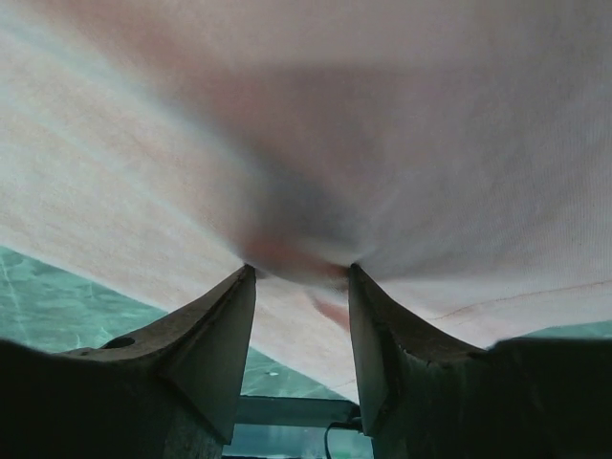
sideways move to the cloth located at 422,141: Right: 0.034m.
